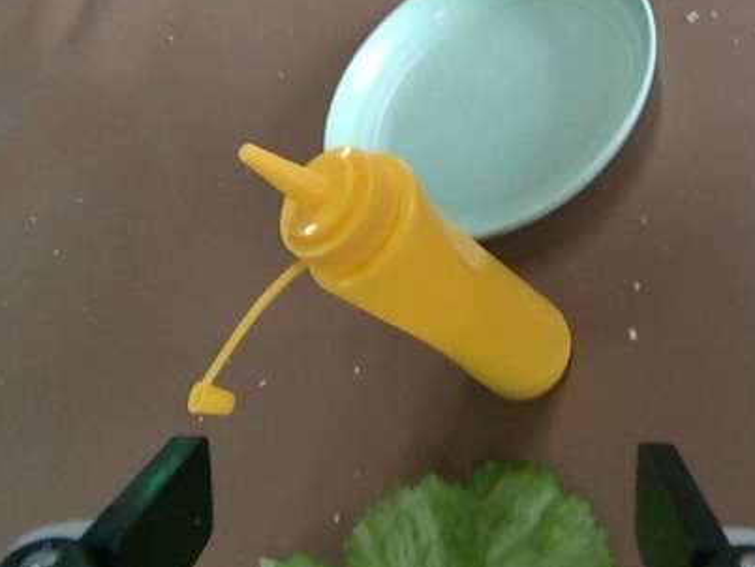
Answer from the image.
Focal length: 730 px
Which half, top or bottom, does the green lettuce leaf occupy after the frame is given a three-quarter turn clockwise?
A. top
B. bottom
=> A
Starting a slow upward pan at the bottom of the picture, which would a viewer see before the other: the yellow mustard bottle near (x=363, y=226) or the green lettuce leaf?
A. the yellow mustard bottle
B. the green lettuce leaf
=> B
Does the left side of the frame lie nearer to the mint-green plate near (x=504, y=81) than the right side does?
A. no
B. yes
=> A
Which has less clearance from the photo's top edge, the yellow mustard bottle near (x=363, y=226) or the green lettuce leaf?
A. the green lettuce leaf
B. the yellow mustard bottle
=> B
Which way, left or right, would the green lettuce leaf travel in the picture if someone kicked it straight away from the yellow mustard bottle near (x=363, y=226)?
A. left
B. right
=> B
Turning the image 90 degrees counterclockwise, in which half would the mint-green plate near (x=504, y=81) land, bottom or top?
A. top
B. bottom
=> A
